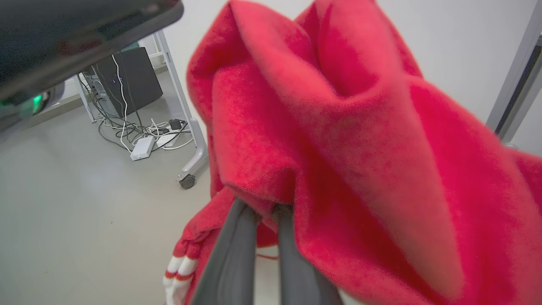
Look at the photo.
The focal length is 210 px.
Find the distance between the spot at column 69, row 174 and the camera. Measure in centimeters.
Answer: I'd say 107.8 cm.
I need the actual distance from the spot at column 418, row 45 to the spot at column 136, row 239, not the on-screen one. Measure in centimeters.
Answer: About 100.1 cm, straight-line.
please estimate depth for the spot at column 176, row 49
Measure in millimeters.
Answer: The camera is 722 mm from the spot at column 176, row 49.
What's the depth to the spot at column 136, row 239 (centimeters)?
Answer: Around 70.0 cm.
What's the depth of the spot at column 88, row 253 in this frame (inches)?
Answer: The depth is 26.4 in.
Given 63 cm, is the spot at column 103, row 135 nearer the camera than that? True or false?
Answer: false
